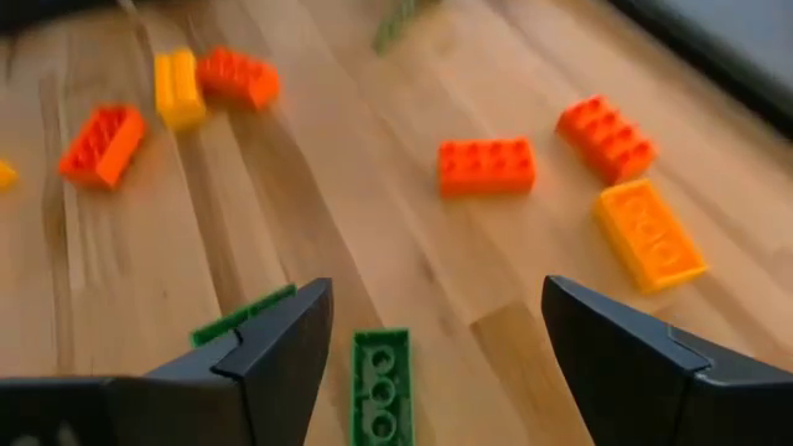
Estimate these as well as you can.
fingertip distance (the red-orange block located at x=483, y=166):
17.7 centimeters
fingertip distance (the green block located at x=381, y=420):
12.6 centimeters
